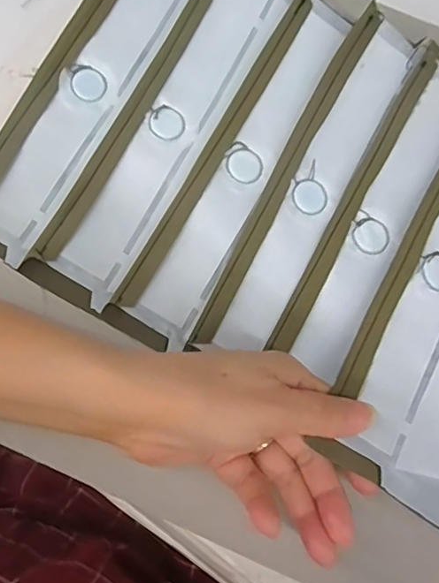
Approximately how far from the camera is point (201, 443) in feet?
0.764

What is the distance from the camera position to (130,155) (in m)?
0.330

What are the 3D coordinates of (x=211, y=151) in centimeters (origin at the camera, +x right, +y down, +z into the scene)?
(-0.6, -8.6, 33.2)

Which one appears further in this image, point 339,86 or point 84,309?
point 339,86

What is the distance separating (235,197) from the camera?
32.8cm

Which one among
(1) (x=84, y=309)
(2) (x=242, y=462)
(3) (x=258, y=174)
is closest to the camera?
(2) (x=242, y=462)

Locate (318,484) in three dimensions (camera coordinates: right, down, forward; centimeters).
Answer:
(4.9, 9.8, 26.5)

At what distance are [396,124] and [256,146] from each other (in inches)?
3.47

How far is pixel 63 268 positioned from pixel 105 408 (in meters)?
0.105

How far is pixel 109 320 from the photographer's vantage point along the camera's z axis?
0.298 m

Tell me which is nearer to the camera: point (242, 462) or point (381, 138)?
point (242, 462)

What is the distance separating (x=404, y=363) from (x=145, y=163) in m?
0.194

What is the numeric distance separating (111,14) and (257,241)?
7.14 inches

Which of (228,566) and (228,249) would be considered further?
(228,249)

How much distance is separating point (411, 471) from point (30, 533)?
22.3 centimetres

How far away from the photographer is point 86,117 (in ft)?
1.103

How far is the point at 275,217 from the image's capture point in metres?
0.325

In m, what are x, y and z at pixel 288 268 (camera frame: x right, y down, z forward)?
(0.040, -0.013, 0.321)

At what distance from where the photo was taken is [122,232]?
318 mm

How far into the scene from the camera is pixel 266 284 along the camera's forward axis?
316 mm

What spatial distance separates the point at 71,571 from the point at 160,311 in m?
0.154

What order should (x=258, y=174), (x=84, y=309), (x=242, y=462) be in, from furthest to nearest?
(x=258, y=174) > (x=84, y=309) > (x=242, y=462)

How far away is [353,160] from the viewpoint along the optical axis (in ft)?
1.123
